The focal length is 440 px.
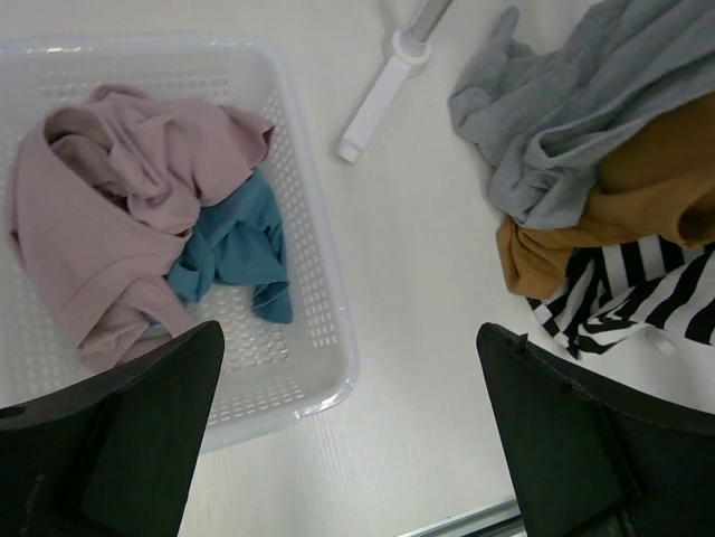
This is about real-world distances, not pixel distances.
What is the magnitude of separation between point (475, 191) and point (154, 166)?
386 mm

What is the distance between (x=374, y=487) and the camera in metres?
0.455

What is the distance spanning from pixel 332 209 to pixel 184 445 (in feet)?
1.338

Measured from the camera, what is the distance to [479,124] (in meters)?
0.550

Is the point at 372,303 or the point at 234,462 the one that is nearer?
the point at 234,462

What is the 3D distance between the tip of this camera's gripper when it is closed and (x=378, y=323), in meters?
0.344

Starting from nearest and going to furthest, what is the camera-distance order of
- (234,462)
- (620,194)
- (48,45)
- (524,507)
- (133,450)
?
(133,450), (524,507), (48,45), (234,462), (620,194)

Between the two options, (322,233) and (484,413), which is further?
(484,413)

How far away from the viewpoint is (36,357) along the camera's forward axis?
0.339m

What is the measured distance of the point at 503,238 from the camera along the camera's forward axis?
54.7 cm

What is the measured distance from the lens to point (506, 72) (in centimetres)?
58.3

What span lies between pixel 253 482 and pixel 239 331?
5.83 inches

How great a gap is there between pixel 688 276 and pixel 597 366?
19.4 centimetres

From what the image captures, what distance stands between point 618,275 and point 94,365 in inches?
21.74

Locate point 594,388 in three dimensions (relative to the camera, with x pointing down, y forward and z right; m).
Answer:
(0.023, 0.087, 0.047)

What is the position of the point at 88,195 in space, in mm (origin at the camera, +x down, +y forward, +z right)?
(-56, 312, -196)

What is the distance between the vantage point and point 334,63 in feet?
1.779

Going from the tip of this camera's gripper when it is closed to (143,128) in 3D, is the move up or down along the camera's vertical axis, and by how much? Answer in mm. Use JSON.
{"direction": "up", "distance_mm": 124}

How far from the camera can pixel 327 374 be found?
0.384m

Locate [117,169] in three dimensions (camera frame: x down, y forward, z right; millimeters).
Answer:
(-71, 300, -168)

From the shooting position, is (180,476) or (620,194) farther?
(620,194)

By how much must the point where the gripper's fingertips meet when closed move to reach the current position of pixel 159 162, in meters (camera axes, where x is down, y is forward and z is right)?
(-0.100, 0.170, -0.146)

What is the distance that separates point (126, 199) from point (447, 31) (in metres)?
0.489

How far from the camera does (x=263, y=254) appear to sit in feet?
1.355

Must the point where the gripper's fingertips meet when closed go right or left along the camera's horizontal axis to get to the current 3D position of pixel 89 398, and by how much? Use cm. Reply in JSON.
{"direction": "left", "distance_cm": 4.8}

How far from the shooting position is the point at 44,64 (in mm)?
360

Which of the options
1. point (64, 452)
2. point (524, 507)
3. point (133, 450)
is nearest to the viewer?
point (64, 452)
